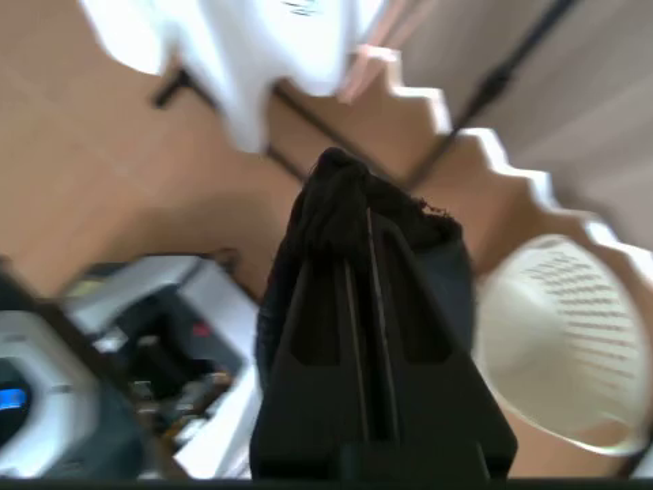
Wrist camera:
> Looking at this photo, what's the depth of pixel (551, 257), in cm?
Approx. 106.6cm
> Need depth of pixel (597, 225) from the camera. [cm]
Approx. 131.0cm
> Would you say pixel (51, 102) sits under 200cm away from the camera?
Yes
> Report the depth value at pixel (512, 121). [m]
Approx. 1.213m
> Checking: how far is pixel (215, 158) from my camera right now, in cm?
Approx. 133.0cm
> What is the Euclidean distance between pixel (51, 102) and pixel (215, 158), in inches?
Approx. 21.2in
